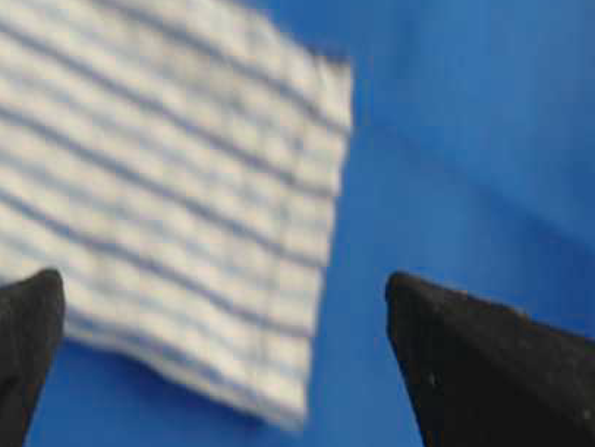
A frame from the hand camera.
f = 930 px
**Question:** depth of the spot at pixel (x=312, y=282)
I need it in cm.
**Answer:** approximately 31.2 centimetres

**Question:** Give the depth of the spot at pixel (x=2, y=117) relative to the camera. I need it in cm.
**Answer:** approximately 26.6 centimetres

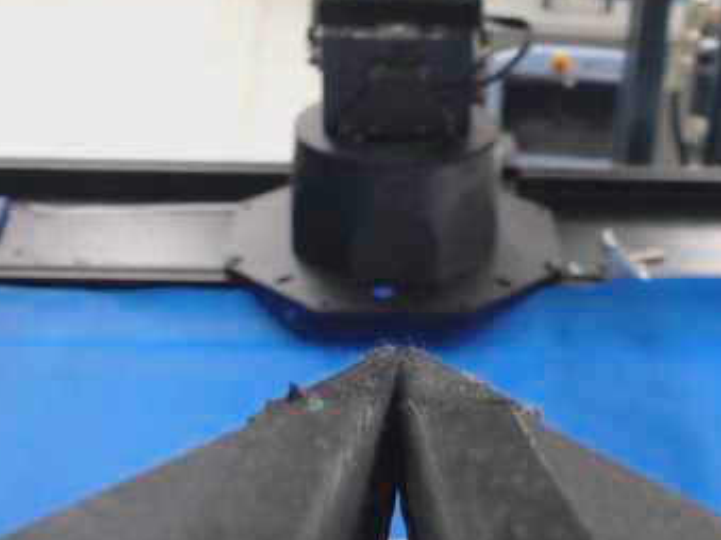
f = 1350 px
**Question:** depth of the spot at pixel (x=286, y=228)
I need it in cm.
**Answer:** approximately 86.0 centimetres

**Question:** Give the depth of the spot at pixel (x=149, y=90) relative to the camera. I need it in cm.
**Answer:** approximately 336.8 centimetres

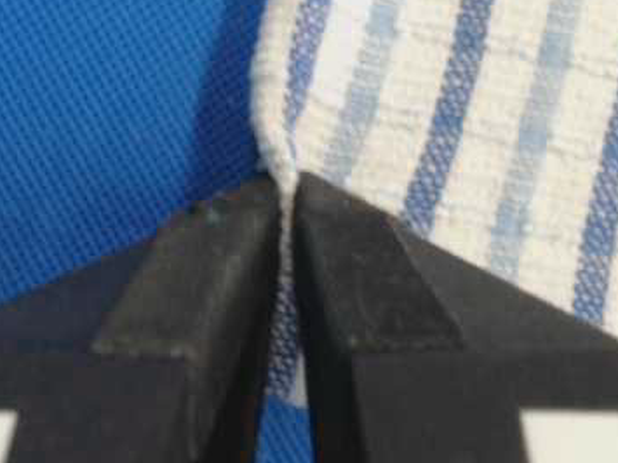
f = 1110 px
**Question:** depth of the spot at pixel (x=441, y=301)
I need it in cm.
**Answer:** approximately 9.9 centimetres

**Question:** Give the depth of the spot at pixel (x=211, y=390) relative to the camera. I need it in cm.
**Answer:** approximately 10.0 centimetres

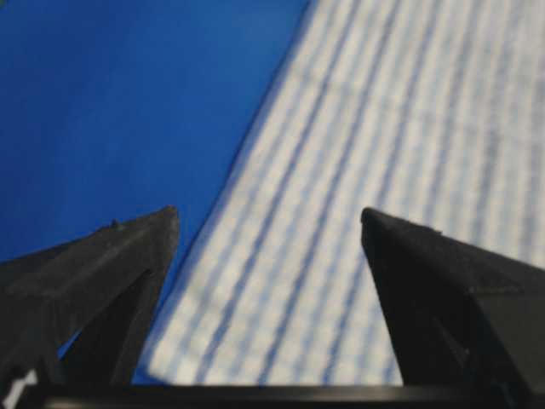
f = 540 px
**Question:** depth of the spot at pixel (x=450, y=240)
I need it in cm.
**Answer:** approximately 12.5 centimetres

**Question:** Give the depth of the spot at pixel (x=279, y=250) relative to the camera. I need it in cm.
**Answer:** approximately 27.9 centimetres

